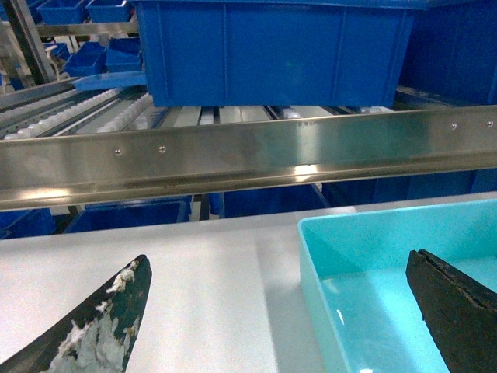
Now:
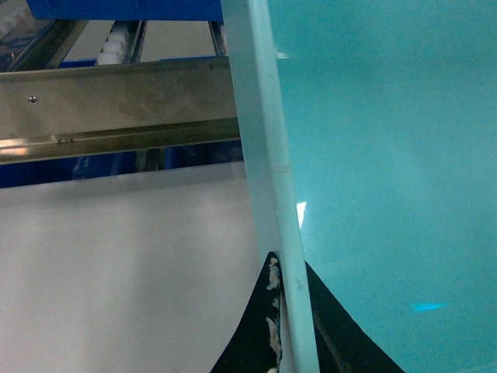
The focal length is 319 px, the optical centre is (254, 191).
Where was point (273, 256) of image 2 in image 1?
on the gripper
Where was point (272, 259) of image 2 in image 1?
on the gripper
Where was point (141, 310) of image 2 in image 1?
[226, 320]
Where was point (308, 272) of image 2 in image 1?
on the gripper
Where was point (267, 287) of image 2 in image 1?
on the gripper
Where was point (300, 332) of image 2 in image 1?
moved
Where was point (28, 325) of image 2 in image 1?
hidden
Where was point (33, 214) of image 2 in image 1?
[134, 248]
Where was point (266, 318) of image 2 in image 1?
on the gripper
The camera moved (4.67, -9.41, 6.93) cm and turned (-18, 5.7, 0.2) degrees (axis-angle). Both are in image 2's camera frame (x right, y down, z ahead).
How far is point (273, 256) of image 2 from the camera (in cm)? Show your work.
Match in image 1: it moves with the camera, so can't triangulate
Depth ≈ 8.5 cm
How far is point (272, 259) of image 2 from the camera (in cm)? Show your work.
Match in image 1: it moves with the camera, so can't triangulate
Depth ≈ 8.4 cm
